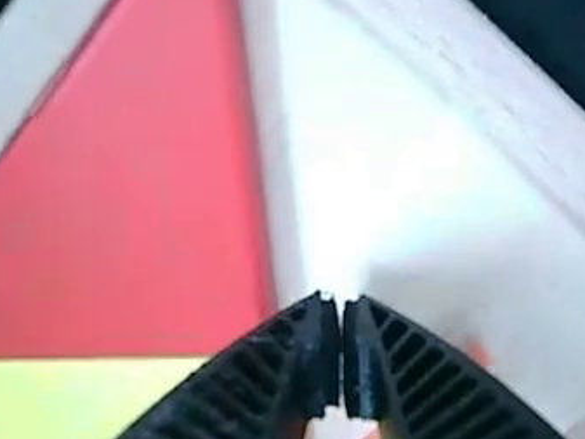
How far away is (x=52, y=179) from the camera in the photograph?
120mm

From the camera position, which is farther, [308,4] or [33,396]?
[33,396]

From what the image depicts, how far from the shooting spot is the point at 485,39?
4.20 inches

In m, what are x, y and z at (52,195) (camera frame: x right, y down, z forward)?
(-0.035, -0.004, 0.121)

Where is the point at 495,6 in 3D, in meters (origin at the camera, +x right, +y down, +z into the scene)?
(0.028, -0.030, 0.108)

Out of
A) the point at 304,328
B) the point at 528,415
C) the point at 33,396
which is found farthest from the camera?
the point at 33,396

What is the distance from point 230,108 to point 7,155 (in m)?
0.033

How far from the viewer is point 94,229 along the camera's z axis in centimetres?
12.3

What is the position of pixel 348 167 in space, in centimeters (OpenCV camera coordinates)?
(0.8, -0.8, 11.9)

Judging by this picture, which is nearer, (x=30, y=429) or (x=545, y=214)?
(x=545, y=214)

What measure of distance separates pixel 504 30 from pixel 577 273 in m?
0.041

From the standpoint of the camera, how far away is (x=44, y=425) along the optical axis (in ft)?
0.478

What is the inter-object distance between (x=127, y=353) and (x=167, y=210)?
2.8cm

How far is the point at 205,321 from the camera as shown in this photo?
0.418 feet

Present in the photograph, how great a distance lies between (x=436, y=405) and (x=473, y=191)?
35mm

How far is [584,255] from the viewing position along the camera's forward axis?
0.121 metres

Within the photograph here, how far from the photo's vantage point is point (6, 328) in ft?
0.438

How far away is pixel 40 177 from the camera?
120 mm

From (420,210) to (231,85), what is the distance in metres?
0.034

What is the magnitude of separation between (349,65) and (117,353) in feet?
0.198

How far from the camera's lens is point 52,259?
0.126m

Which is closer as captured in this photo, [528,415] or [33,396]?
[528,415]

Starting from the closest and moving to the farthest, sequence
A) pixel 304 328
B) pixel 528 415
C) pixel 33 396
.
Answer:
1. pixel 528 415
2. pixel 304 328
3. pixel 33 396
